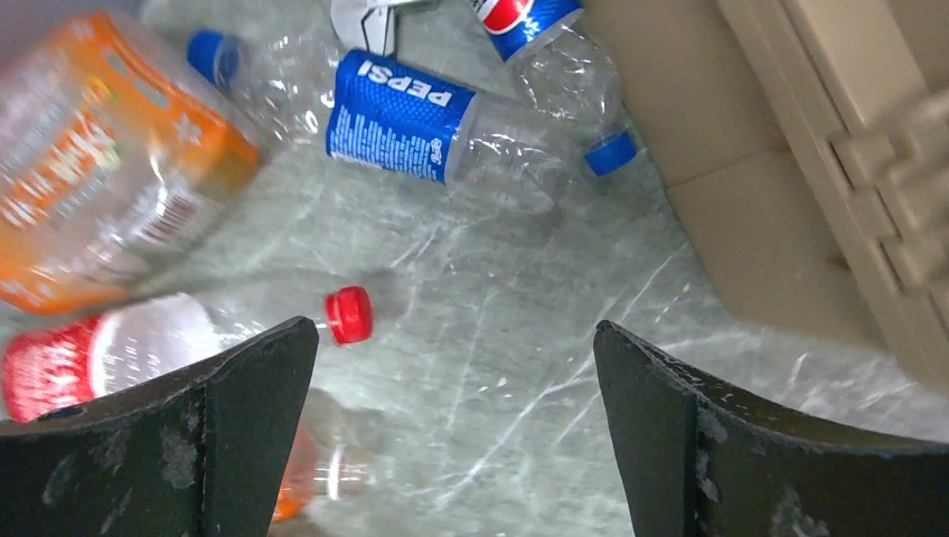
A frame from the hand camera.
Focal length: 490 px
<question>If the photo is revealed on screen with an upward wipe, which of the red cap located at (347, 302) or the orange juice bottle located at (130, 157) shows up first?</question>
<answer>the red cap</answer>
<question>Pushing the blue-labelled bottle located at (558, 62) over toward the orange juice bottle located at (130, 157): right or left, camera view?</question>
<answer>left</answer>
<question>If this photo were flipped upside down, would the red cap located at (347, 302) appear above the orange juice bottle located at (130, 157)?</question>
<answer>yes</answer>
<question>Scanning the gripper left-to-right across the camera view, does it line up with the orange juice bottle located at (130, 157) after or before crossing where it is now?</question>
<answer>before</answer>
